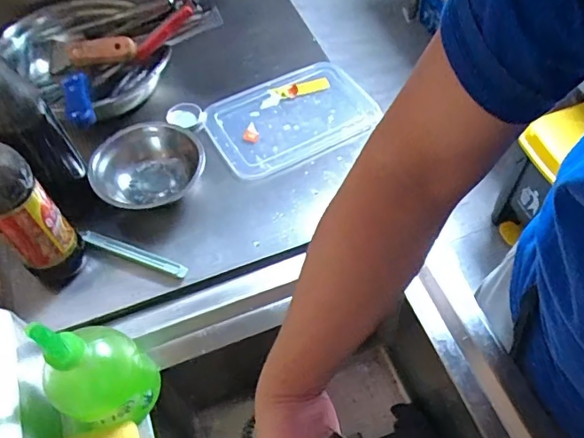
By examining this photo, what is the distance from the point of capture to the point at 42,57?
0.74 m

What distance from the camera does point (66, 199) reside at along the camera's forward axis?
59.1 centimetres

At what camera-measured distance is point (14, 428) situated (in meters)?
0.47

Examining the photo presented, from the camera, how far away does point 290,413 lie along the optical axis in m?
0.41

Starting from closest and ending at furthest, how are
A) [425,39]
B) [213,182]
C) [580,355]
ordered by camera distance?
[580,355] → [213,182] → [425,39]

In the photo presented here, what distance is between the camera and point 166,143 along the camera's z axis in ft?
2.17

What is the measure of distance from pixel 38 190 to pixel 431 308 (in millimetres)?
425

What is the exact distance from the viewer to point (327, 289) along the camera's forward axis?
0.39 meters

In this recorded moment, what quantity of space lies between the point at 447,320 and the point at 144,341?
0.34 m

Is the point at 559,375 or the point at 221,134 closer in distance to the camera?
the point at 559,375

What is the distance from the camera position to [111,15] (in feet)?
2.51

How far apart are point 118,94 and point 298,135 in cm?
25.4

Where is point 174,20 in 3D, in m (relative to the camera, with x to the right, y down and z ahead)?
(-0.150, -0.256, 0.682)

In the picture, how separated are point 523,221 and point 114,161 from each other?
1.16 metres

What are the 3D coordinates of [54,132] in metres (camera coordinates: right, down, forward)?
(-0.267, -0.096, 0.598)

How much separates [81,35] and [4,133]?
10.63 inches

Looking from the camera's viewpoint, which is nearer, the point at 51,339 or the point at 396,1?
the point at 51,339

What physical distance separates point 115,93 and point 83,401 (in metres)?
0.43

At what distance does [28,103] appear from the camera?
0.55m

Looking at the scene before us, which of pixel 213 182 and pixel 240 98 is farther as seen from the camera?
pixel 240 98

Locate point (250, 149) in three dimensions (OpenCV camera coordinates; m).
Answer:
(-0.053, -0.092, 0.678)

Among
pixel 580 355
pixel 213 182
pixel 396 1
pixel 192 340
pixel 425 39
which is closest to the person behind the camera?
pixel 580 355

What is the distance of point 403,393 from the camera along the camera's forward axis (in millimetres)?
670
